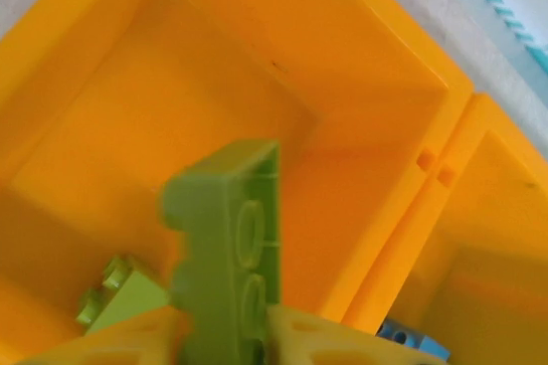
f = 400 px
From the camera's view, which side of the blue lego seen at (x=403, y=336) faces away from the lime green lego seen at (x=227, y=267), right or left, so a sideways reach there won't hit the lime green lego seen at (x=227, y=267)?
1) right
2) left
1)
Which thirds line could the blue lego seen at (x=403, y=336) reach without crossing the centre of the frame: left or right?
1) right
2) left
1)
